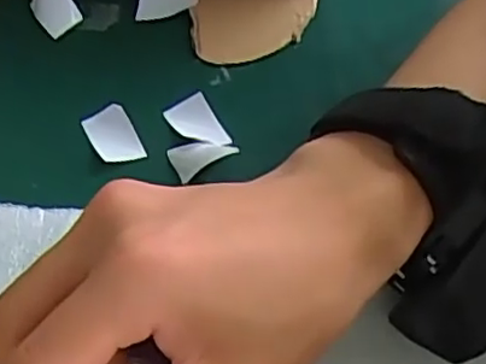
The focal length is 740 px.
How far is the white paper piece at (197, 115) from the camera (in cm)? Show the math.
Endpoints: (196, 92), (230, 145)
Real span ≈ 2.8 cm
Apparent span = √((230 − 196)² + (145 − 92)²) = 63 px
Depth = focal length × real span / apparent span = 740 × 2.8 / 63 = 32.9 cm
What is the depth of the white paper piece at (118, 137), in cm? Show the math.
Endpoints: (106, 106), (135, 160)
Real span ≈ 2.8 cm
Apparent span = √((135 − 106)² + (160 − 106)²) = 61 px
Depth = focal length × real span / apparent span = 740 × 2.8 / 61 = 34.0 cm
